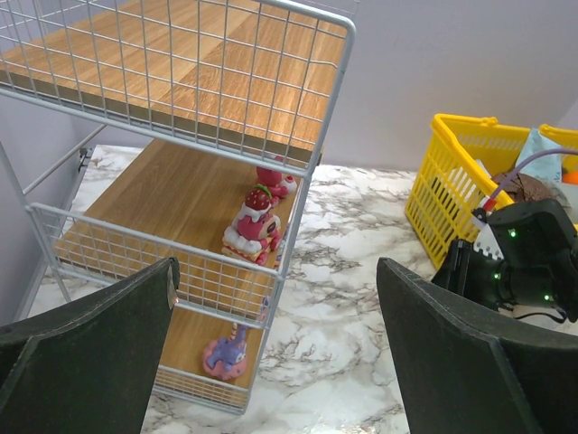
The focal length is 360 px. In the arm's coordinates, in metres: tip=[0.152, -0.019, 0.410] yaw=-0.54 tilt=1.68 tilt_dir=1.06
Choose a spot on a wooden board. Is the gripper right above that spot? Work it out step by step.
Wooden board: pixel (159, 101)
Going straight down, the gripper lands: below the picture
Offset right in the picture ≈ -0.071 m
Offset up in the picture ≈ 0.091 m
Picture right, in the arm's axes = (cos(yaw), sin(yaw)) = (cos(-0.54), sin(-0.54)) = (0.858, -0.514)
Picture up, in the arm's axes = (-sin(yaw), cos(yaw)) = (0.514, 0.858)
Move = offset right × picture right + offset up × picture up = -0.071 × (0.858, -0.514) + 0.091 × (0.514, 0.858) = (-0.014, 0.115) m
Target = tip + move = (0.152, -0.019) + (-0.014, 0.115) = (0.138, 0.096) m
Distance to move = √((-0.014)² + 0.115²) = 0.116 m
Lined up (within 0.02 m)? 0.116 ≥ 0.02, so no
